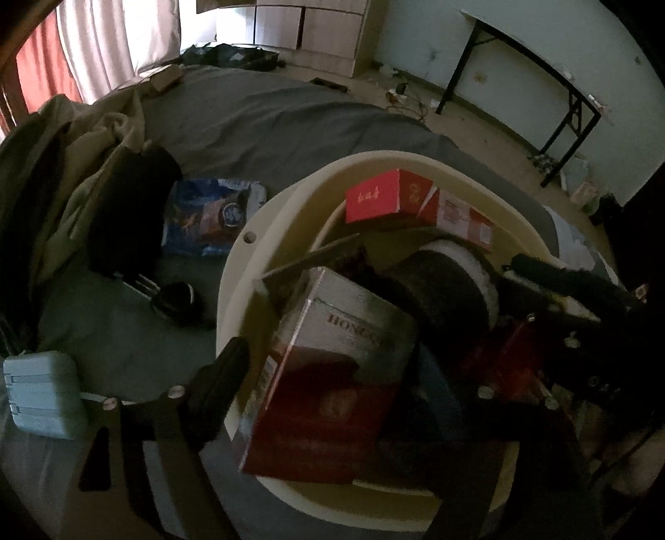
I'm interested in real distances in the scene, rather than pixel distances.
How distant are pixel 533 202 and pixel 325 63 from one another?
5.325 ft

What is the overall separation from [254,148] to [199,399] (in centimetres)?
21.4

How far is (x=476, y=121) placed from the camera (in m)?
1.38

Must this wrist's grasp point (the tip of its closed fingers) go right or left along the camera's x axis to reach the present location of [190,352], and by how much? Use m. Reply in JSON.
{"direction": "left", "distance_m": 0.092}

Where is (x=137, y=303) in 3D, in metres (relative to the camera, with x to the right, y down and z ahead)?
(-0.142, 0.025, 0.147)

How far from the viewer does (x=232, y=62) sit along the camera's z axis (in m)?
1.00

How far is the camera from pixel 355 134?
236mm

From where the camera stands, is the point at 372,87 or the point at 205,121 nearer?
the point at 205,121

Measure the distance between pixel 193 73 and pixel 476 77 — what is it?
1935 mm

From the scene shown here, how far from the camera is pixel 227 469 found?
0.12 metres

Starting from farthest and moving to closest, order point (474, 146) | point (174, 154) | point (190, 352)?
point (474, 146), point (174, 154), point (190, 352)

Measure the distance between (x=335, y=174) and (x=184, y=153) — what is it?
0.516ft

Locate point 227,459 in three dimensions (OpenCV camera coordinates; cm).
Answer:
(-6.6, 12.1, 11.9)

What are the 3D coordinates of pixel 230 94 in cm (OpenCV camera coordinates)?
(-12.4, -22.1, 24.5)

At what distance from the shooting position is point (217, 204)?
170 mm

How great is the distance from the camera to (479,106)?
1.39m

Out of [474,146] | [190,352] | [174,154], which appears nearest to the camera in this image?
[190,352]

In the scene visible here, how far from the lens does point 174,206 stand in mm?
161

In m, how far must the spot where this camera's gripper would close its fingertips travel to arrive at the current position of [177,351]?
0.10

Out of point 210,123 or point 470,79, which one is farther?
point 470,79

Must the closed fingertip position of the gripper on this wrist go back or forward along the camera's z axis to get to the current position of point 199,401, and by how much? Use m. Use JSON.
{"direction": "back", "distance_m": 0.060}

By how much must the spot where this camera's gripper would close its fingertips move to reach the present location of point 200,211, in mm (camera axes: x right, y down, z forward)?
(-96, -79, 37)

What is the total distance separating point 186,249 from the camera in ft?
0.52

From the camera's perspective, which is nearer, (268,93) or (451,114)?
(268,93)

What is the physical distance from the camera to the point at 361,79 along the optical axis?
1.32m

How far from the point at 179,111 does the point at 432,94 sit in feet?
6.10
